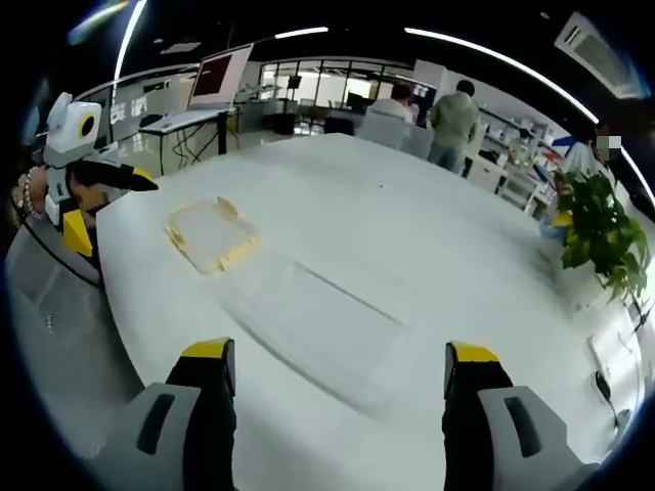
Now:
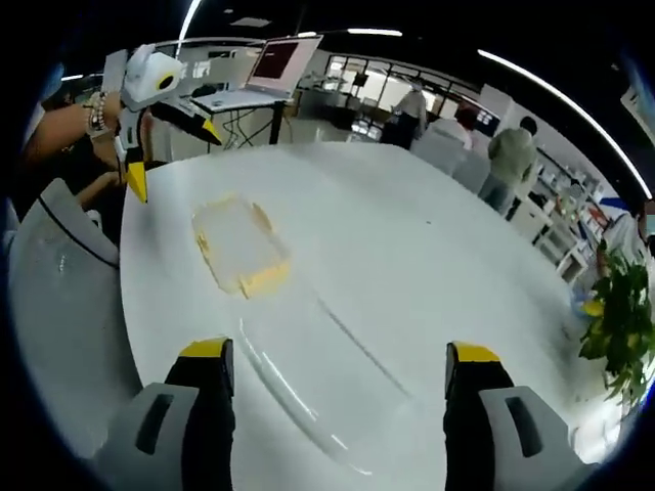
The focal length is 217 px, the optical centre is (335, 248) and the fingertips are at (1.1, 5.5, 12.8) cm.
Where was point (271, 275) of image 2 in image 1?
[244, 250]
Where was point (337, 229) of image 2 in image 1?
[297, 205]
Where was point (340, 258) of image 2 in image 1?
[305, 226]
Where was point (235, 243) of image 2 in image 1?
[207, 234]
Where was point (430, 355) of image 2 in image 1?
[413, 290]
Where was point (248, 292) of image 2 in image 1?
[226, 267]
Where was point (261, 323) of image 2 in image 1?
[242, 290]
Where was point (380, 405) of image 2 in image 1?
[377, 339]
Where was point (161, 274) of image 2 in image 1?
[142, 276]
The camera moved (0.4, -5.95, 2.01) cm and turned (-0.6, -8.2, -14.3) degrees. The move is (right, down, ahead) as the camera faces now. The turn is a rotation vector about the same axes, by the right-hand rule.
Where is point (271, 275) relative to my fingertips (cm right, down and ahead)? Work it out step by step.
Match in image 1: (244, 250)
Lens distortion: small
Corrected for the turn = (244, 250) rotated by (0.6, 8.2, 14.3) degrees = (281, 230)
Disparity in y = 230 - 275 = -45 px
Pixels from centre = 230 - 248 = -18 px
Depth = (focal length · move down - pixels from centre · move ahead) / disparity = (217 · (-5.95) - (-18) · 2.01) / (-45) = (-1291.15 - (-36.18)) / (-45) = -1254.97 / (-45) = 27.9 cm
Right of the camera ≈ -8.6 cm
Down from the camera ≈ 3.6 cm
Offset = (right, down, depth) - fingertips = (-8.6, 3.6, 27.9) - (1.1, 5.5, 12.8) = (-9.7, -1.9, 15.1) cm
Between the fingers? no
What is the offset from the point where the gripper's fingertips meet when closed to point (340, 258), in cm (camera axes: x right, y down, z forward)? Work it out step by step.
Match in image 1: (305, 226)
Lens distortion: small
Corrected for the turn = (305, 226) rotated by (0.6, 8.2, 14.3) degrees = (342, 221)
Disparity in y = 221 - 258 = -37 px
Pixels from centre = 221 - 248 = -27 px
Depth = (focal length · move down - pixels from centre · move ahead) / disparity = (217 · (-5.95) - (-27) · 2.01) / (-37) = (-1291.15 - (-54.27)) / (-37) = -1236.88 / (-37) = 33.4 cm
Right of the camera = (x - centre x) · depth / focal length = (340 - 335) · 33.4 / 217 = 0.8 cm
Down from the camera = (y - centre y) · depth / focal length = (258 - 248) · 33.4 / 217 = 1.5 cm
Offset = (right, down, depth) - fingertips = (0.8, 1.5, 33.4) - (1.1, 5.5, 12.8) = (-0.3, -4.0, 20.6) cm
Between the fingers? no
